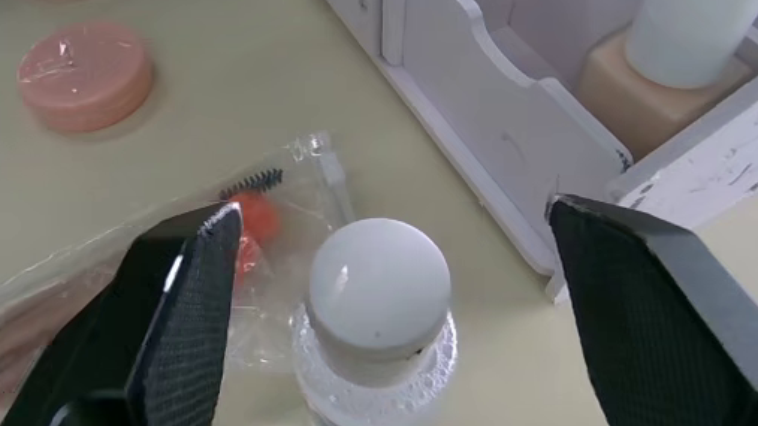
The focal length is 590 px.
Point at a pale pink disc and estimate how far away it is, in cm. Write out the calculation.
Location: (85, 76)
Edge pixels: (26, 102), (144, 52)
Size in the image = √((144 - 26)² + (102 - 52)²) = 128 px
True size ≈ 5.2 cm
Depth = focal length × true size / size in the image = 590 × 5.2 / 128 = 24.0 cm
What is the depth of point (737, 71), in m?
0.146
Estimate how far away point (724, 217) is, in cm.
21.3
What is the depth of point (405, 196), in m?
0.224
